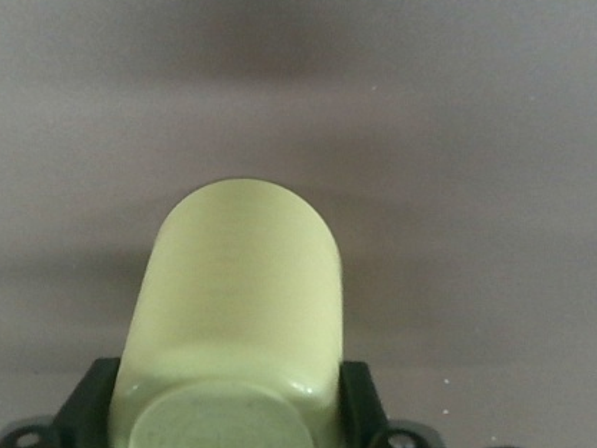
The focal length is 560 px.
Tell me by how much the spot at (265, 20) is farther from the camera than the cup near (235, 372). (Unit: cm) 4.5 cm.
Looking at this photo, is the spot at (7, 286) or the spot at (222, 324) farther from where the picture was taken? The spot at (7, 286).
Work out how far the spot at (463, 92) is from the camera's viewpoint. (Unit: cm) 18.0 cm.
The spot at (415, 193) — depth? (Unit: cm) 19.4 cm.
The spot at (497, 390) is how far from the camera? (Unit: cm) 22.7 cm.
